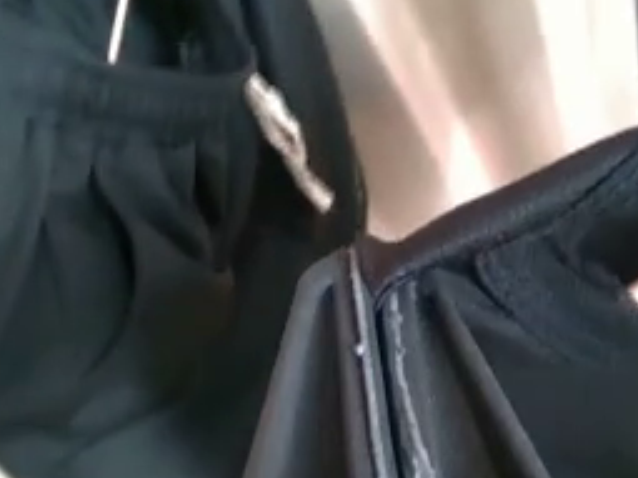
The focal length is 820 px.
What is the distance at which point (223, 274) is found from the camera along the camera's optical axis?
0.401 meters

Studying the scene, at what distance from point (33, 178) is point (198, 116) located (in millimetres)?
93

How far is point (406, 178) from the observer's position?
3.057ft

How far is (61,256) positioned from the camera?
1.098 feet

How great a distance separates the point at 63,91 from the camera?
0.341m

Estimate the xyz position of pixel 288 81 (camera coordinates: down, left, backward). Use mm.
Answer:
(-107, 21, -568)

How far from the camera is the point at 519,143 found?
1000 millimetres

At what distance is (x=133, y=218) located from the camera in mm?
350

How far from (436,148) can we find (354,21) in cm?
23.1

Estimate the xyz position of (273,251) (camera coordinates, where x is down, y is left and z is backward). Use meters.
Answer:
(0.008, 0.029, -0.524)

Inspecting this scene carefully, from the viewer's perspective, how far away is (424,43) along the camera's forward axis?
2.705ft

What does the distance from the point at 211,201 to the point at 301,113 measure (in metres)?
0.177

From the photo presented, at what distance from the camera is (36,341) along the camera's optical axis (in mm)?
323

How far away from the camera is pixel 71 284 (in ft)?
1.097

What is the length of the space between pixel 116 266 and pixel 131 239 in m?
0.015

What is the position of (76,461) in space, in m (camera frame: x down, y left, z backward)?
(0.101, 0.110, -0.359)
